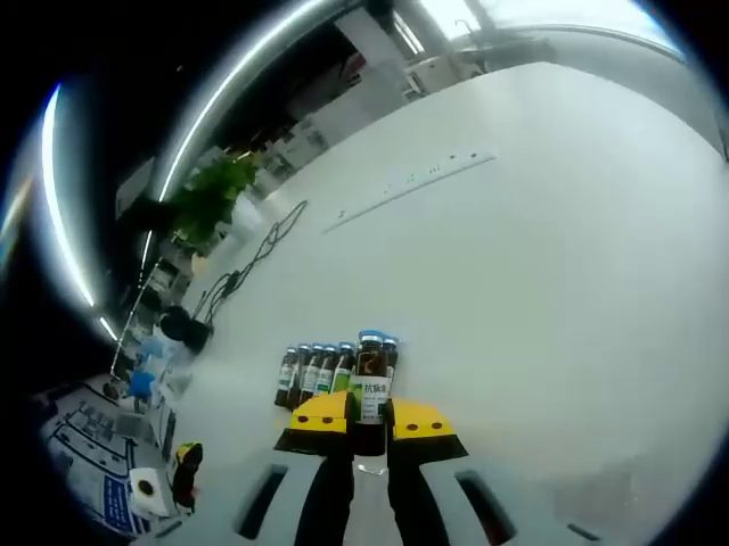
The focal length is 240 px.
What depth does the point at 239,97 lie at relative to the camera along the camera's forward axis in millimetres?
2963

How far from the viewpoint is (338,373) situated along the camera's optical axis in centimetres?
18.8

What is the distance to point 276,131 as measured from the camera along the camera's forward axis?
12.662 feet

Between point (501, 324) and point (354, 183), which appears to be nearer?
point (501, 324)

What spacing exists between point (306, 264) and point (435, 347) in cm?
25.8

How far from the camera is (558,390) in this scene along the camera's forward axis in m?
0.105

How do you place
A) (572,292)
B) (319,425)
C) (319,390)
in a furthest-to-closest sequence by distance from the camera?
(319,390), (572,292), (319,425)

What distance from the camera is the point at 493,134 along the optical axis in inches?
11.37

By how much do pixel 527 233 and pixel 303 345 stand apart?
0.242 m

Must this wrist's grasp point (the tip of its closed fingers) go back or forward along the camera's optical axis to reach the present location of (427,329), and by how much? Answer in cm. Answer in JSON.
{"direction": "forward", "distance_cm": 6.0}

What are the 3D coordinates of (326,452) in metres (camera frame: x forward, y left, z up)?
(0.062, 0.017, -0.056)

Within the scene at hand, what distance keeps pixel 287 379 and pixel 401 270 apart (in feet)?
0.535

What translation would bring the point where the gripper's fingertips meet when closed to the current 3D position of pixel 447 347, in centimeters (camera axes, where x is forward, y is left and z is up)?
(4.1, -4.0, 0.5)

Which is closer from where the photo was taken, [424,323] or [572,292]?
[572,292]

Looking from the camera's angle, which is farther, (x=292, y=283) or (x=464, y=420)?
(x=292, y=283)

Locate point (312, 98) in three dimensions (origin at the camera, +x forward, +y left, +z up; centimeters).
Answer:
(350.2, 124.0, 345.4)

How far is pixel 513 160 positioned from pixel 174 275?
6.369 m

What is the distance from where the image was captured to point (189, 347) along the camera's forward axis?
18.42 inches

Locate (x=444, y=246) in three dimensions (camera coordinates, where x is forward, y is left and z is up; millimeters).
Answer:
(226, -65, 32)

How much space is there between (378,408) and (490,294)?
0.123 m

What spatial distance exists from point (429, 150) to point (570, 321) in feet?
1.131

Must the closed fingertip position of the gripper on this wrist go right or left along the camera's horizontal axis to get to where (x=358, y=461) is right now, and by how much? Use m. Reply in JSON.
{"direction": "left", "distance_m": 0.027}

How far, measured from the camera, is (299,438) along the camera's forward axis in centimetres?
6.8

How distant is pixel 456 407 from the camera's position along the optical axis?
0.455ft

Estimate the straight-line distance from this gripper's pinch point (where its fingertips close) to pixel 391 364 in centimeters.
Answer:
4.8

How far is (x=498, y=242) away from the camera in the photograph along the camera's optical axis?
192 millimetres

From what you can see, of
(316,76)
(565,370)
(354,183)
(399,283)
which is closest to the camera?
(565,370)
